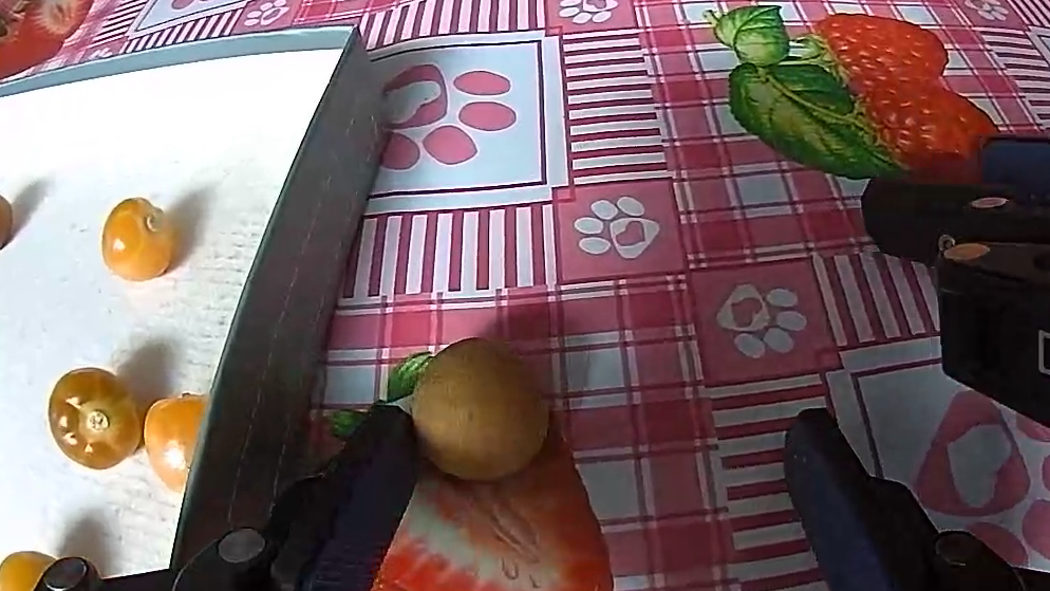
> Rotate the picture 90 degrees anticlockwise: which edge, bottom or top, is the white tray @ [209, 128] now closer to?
bottom
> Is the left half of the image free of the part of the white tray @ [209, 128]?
no
